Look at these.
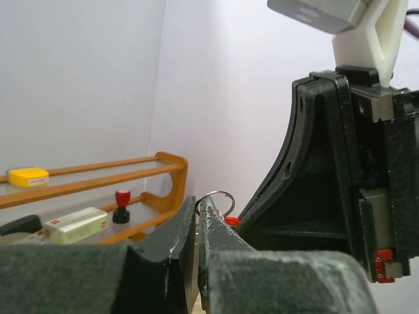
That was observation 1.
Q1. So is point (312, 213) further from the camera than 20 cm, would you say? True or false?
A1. False.

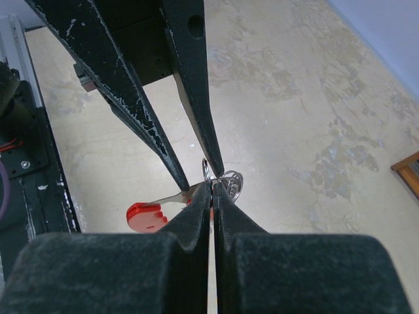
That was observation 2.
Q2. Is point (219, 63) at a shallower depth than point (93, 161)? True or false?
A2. False.

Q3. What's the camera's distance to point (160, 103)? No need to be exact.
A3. About 51 cm.

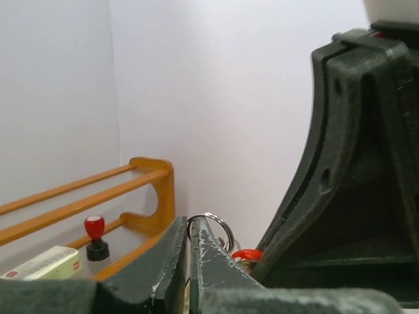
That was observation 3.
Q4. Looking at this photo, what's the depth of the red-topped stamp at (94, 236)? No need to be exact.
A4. About 60 cm.

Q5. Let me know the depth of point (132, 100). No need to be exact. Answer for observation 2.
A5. About 12 cm.

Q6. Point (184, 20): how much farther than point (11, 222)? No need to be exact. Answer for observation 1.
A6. About 31 cm.

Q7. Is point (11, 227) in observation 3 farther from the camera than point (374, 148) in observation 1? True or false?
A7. True.

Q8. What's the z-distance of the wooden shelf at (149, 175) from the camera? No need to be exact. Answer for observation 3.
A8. About 63 cm.

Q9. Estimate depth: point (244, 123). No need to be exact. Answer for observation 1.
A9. About 68 cm.

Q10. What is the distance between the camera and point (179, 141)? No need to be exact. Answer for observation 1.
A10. About 78 cm.

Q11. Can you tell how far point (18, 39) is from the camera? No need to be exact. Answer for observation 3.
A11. About 58 cm.

